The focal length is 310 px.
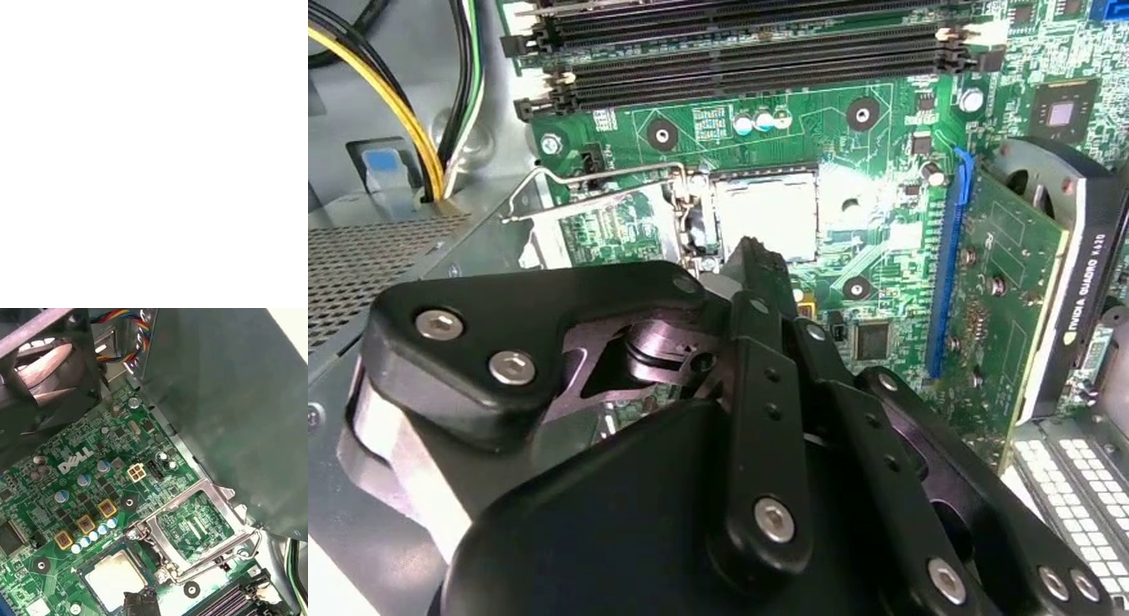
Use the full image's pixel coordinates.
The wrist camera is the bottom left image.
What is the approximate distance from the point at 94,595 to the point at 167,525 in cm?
7.0

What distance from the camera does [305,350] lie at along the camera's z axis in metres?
0.088

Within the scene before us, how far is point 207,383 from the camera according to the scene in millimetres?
145

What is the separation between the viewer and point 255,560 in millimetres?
225

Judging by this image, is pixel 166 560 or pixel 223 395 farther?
pixel 166 560

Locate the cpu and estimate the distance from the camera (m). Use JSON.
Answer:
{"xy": [115, 578], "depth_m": 0.208}

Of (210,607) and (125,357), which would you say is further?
(210,607)

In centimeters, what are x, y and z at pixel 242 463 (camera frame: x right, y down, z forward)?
(4.5, 0.1, 16.7)

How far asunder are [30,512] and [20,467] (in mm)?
32

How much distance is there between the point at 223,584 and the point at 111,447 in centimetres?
12.4

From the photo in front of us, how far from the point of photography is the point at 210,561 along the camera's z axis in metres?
0.217

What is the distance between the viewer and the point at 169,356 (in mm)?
161

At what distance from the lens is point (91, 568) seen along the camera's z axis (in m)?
0.208

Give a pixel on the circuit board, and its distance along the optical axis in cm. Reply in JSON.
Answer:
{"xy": [107, 435], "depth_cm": 22.1}

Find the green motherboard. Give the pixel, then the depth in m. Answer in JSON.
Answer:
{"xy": [20, 498], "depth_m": 0.209}

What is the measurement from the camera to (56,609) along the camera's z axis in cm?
20.5

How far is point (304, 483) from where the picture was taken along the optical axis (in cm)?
12.6

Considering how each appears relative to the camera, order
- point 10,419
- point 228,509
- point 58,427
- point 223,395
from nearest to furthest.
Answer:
point 10,419 < point 223,395 < point 58,427 < point 228,509

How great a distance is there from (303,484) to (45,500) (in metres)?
0.159

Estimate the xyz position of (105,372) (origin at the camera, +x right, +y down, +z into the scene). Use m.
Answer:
(-0.030, -0.055, 0.195)
